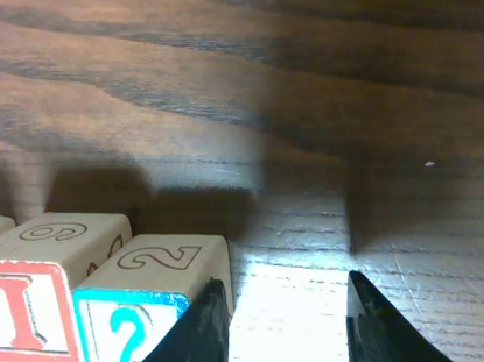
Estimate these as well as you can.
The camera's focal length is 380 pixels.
### Horizontal alignment with the plain engraved block located at [20, 274] requires moving which way, left or right?
My answer: left.

### Left or right: where is the cube located at [134, 297] relative to the jaws?
Left, judging by the image.

### Could you estimate how far the cube located at [134, 297] is from the camera in meters?
0.084 metres or so.

